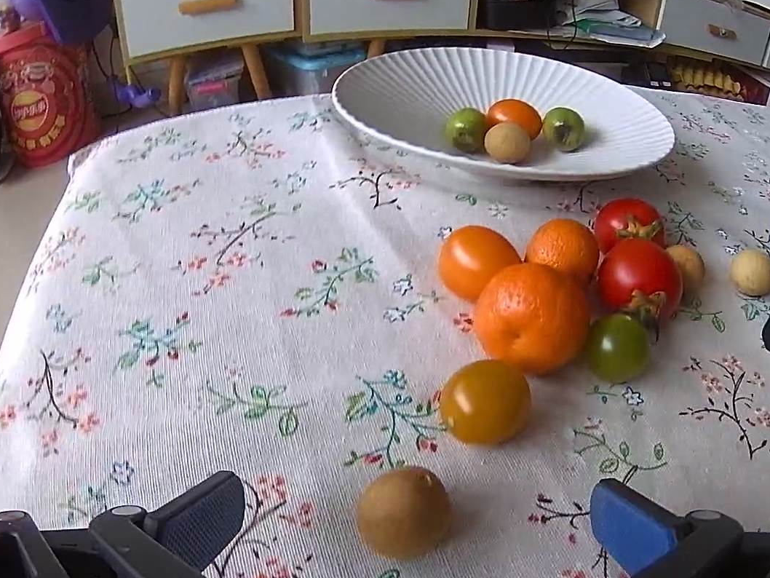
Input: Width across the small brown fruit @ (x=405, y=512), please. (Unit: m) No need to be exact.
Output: 0.03 m
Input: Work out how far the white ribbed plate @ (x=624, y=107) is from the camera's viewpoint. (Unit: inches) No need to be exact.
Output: 13 in
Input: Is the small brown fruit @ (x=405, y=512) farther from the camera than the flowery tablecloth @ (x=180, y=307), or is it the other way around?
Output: The flowery tablecloth
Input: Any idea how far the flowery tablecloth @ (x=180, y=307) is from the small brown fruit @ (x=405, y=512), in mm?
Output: 144 mm
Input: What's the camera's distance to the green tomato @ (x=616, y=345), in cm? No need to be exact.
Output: 19 cm
